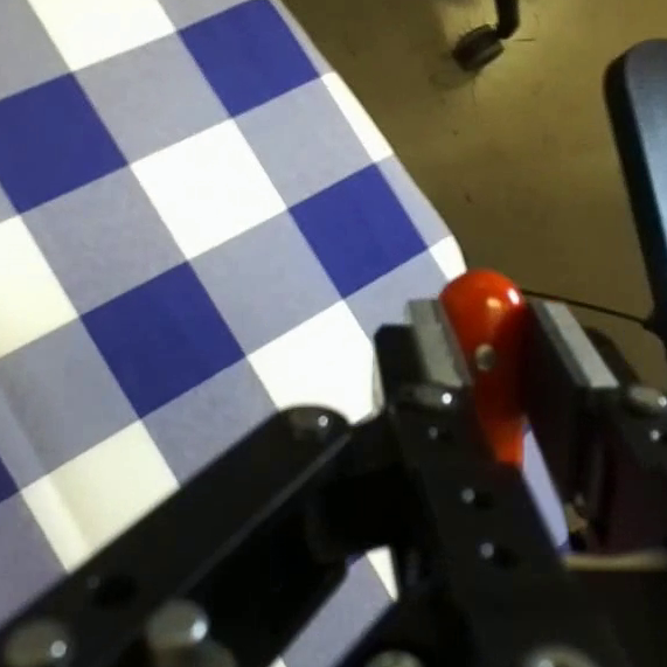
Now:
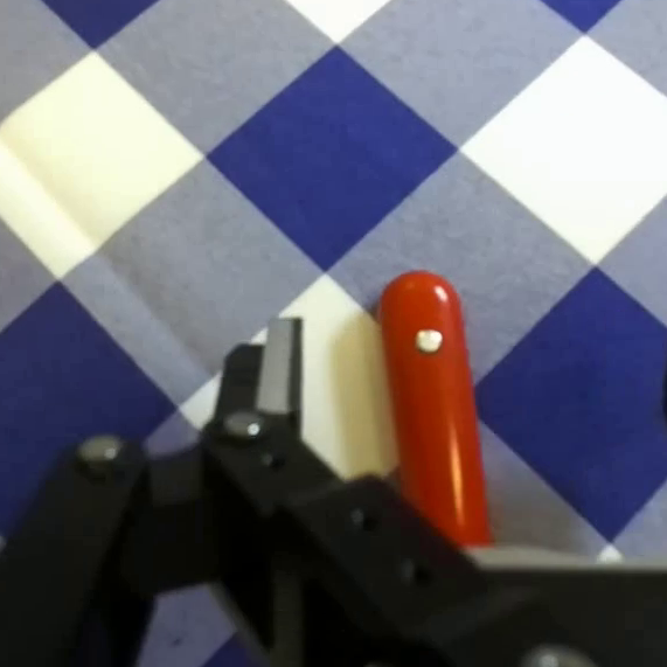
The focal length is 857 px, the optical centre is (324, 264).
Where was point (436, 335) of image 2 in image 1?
hidden
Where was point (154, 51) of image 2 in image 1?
[62, 228]
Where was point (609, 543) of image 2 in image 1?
hidden
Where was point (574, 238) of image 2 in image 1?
hidden
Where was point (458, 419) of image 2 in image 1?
hidden
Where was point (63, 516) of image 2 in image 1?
on the gripper
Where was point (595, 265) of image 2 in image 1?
hidden
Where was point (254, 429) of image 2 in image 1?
on the gripper
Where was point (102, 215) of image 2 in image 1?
out of view
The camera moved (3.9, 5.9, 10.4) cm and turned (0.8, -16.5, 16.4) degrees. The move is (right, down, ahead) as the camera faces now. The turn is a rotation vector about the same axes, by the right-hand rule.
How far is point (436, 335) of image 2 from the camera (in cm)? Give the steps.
In image 1: hidden, so can't triangulate
Depth ≈ 17.8 cm
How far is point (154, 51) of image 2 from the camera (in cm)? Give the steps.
In image 1: (62, 228)
Lens distortion: small
With the camera's turn undone = (62, 228) rotated by (-0.8, 16.5, -16.4) degrees = (315, 279)
Disparity in y = 279 - 51 = 228 px
Pixels from centre = 279 - 264 = 15 px
Depth = (focal length * move down - pixels from centre * move ahead) / disparity = (857 * 5.9 - 15 * 10.4) / 228 = (5056.3 - 156) / 228 = 4900.3 / 228 = 21.5 cm
